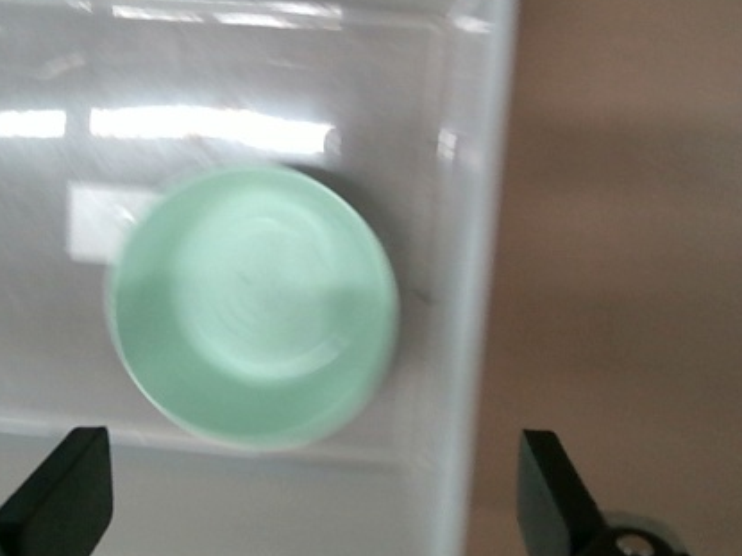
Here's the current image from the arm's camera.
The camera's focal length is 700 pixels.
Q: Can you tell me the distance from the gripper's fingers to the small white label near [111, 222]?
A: The small white label near [111, 222] is located 20.1 cm from the end effector's fingertips.
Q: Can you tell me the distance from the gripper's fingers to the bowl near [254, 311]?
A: The bowl near [254, 311] is located 16.7 cm from the end effector's fingertips.
